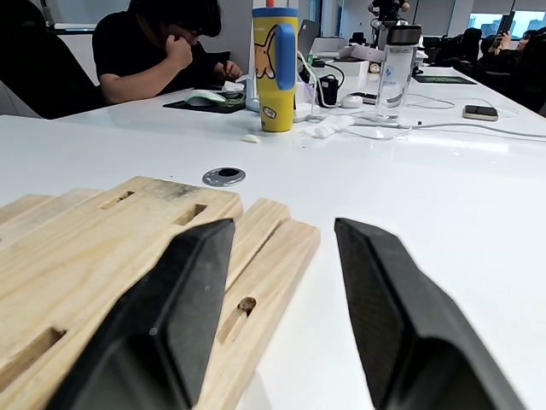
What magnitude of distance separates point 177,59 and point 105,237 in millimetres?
901

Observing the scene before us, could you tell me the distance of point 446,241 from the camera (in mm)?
239

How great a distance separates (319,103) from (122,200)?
2.091 ft

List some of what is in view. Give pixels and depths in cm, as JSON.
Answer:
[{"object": "seat board", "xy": [102, 248], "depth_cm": 19.6}]

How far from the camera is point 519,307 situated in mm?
178

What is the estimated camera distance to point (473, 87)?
1012mm

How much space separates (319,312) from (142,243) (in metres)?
0.142

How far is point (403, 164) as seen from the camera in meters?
0.392

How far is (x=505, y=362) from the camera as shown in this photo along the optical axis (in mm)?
146

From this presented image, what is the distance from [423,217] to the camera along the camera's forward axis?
27.2 centimetres

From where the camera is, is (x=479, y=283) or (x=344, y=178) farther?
(x=344, y=178)

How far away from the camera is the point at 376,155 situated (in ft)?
1.398

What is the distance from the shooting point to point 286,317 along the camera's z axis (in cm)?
17.3

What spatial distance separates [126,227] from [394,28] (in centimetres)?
61.0

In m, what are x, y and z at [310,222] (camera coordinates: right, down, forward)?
(0.035, 0.004, 0.266)

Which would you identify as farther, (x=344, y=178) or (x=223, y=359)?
(x=344, y=178)

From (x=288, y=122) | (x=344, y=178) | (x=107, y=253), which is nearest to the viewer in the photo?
(x=107, y=253)

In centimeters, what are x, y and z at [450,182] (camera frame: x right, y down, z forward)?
(22.8, -4.7, 34.0)
